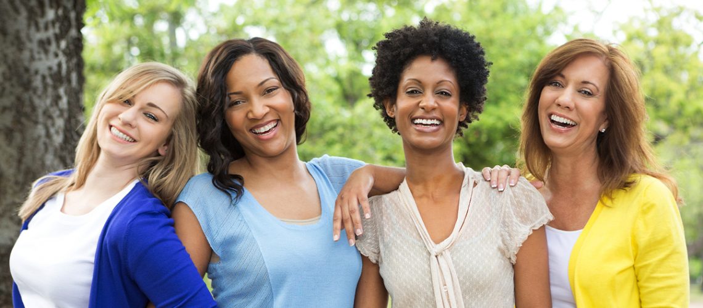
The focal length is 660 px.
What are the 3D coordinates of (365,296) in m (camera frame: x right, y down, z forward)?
(0.06, 0.62, 2.85)

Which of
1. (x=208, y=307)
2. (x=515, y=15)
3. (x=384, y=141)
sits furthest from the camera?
(x=515, y=15)

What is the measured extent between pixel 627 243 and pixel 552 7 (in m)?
15.1

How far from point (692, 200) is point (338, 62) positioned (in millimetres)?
14526

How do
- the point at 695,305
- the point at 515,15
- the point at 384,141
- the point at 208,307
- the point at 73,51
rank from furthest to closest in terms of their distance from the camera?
1. the point at 695,305
2. the point at 515,15
3. the point at 384,141
4. the point at 73,51
5. the point at 208,307

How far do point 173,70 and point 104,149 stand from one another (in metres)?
0.47

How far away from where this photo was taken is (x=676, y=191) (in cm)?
296

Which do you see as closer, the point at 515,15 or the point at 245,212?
the point at 245,212

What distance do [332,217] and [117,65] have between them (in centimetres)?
1281

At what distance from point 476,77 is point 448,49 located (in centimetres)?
19

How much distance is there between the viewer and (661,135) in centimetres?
1748

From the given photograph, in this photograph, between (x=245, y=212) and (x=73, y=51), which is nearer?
(x=245, y=212)

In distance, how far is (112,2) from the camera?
5.07 metres

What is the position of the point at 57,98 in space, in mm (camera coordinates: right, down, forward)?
(-1702, -320, 3803)

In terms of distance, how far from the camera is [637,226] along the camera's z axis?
8.96 feet

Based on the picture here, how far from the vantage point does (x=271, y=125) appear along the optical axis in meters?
2.87

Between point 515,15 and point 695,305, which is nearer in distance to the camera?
point 515,15

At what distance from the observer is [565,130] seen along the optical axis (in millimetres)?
2982

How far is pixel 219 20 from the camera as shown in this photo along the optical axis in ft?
45.5

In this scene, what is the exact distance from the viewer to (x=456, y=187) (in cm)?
288

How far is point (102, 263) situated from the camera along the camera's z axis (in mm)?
2557

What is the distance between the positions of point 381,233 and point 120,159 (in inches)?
46.9

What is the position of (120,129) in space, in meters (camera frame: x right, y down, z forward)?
(-1.00, -0.11, 2.86)
